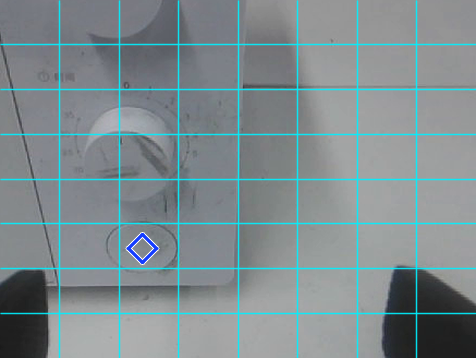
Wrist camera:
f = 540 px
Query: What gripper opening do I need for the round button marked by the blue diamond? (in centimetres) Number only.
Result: 3.6
